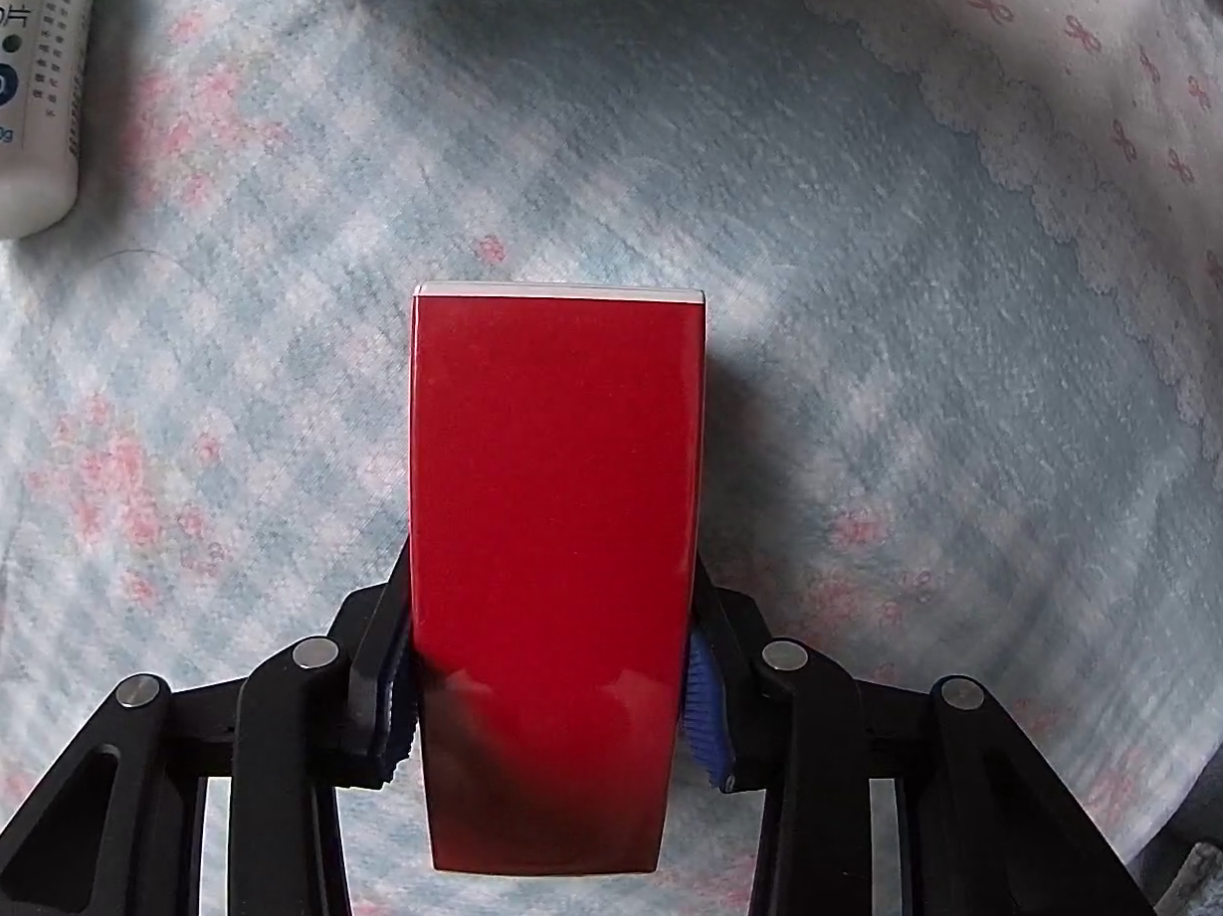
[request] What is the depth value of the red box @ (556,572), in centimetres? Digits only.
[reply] 8.2
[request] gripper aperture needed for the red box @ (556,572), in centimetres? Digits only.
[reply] 4.0
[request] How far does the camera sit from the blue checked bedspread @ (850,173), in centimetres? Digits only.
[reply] 11.4
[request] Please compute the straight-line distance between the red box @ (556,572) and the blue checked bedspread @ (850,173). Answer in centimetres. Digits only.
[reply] 10.0
